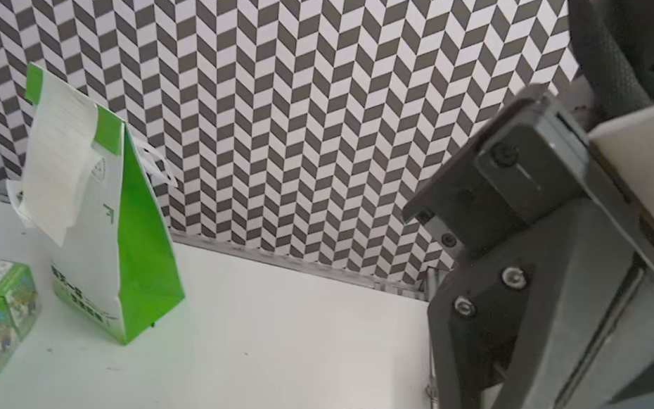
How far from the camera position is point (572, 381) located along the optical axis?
0.10 m

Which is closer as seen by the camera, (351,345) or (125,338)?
(125,338)

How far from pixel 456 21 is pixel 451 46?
0.087 ft

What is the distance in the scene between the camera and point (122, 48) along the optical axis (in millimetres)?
645

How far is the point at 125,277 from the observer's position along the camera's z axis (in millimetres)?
533

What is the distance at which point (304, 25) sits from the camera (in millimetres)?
607

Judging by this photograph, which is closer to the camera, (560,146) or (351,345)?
(560,146)

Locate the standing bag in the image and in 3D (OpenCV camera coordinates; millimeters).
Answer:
(127,276), at (-218, 80, 536)

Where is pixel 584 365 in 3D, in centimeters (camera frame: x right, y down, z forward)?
(6.2, 3.6, 10.6)

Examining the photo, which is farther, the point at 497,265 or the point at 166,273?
the point at 166,273

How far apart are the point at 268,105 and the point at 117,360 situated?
357 mm

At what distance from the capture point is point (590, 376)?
0.10 m

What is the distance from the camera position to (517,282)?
12.8cm

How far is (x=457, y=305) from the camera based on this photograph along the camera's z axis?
5.58 inches

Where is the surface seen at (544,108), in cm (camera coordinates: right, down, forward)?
(6.2, -2.4, 13.3)

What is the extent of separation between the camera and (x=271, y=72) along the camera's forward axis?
641 mm

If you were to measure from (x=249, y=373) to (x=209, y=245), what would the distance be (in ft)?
0.77

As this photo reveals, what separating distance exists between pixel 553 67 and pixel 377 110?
22.3cm
